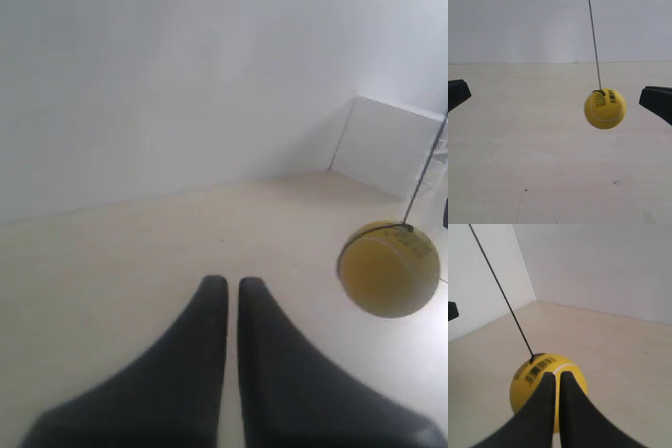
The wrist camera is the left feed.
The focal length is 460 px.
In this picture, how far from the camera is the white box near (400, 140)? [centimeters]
121.4 cm
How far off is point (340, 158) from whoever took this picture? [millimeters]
1317 mm
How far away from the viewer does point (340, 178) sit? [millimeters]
1248 mm
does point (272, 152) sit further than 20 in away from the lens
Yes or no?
Yes
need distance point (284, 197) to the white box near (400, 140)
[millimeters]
432 mm
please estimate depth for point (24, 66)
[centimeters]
56.6 cm
